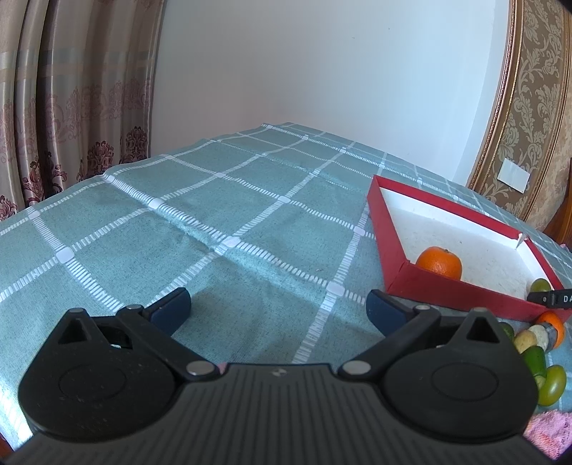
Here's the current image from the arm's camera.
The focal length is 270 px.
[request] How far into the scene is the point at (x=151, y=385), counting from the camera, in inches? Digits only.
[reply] 1.9
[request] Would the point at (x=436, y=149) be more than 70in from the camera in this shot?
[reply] nope
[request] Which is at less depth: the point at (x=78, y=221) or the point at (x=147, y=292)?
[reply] point at (x=147, y=292)
